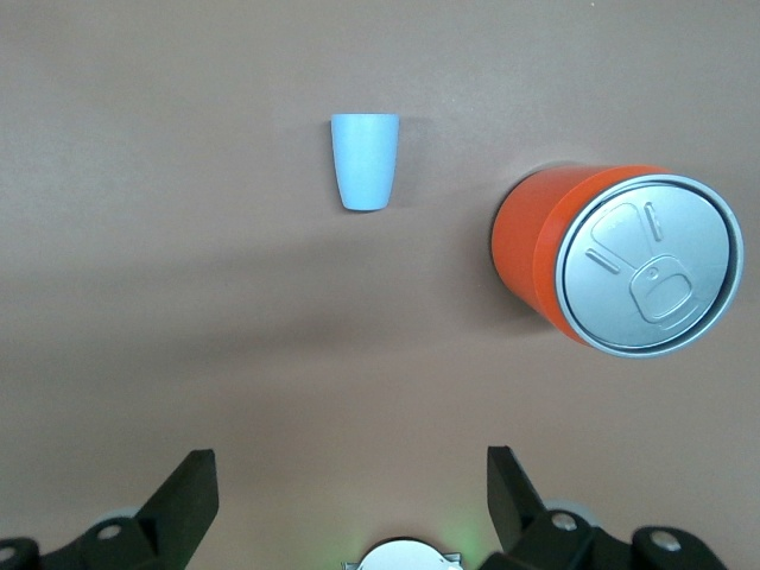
What 3D move, in the hand's own frame, puts the fingertips on the grey pull-tab lid near x=625, y=260?
Answer: 223 mm right, 55 mm up, 239 mm forward
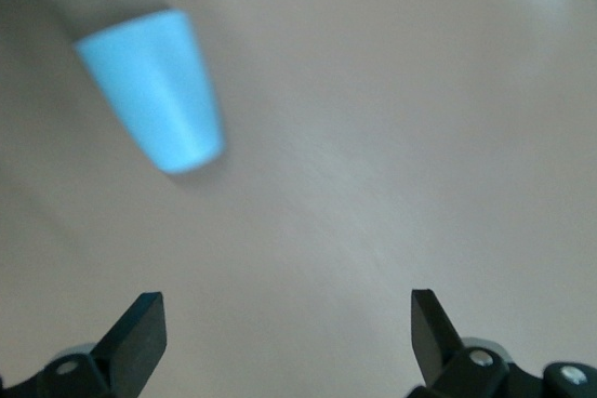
What 3D move, in the hand's own frame, puts the fingertips on the cup?
Answer: 108 mm left, 71 mm up, 163 mm forward
